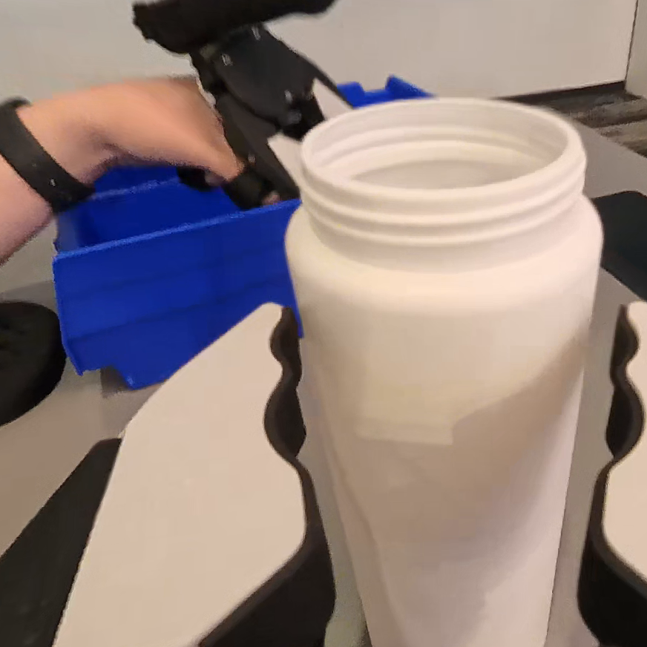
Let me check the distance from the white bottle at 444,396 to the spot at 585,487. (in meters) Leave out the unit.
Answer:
0.200
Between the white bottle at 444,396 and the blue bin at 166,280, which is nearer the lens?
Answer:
white bottle
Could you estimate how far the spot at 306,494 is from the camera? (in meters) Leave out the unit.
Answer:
0.082
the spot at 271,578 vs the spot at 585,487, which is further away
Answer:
spot at 585,487
